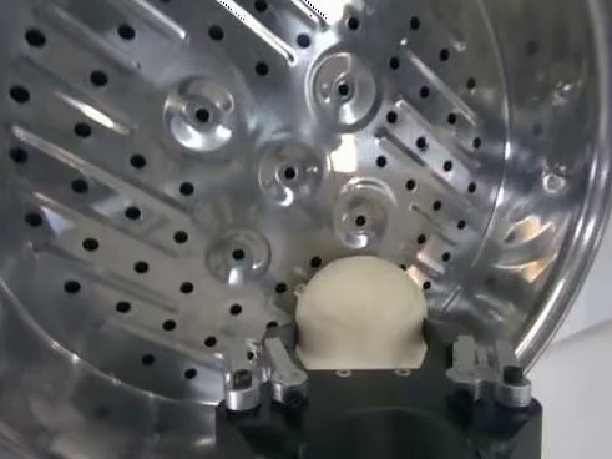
What's the depth to the spot at pixel [186, 322]? -> approximately 23.2 cm
How far into the scene is the spot at pixel [191, 302], counting from the camera? -> approximately 22.9 cm
In this picture, how far from the camera is the spot at pixel [249, 205]? -> approximately 22.1 cm
how far away is the spot at pixel [81, 278] from the spot at pixel [186, 322] -> approximately 5.6 cm
Work out how far the spot at pixel [249, 205] is from the spot at pixel [191, 302]. -> approximately 6.2 cm
Any idea how far the spot at pixel [104, 379] is from the spot at pixel [99, 100]? -> approximately 14.0 cm
I'm trying to figure out if the spot at pixel [466, 228] or the spot at pixel [104, 379] is closer to the camera. Which? -> the spot at pixel [104, 379]
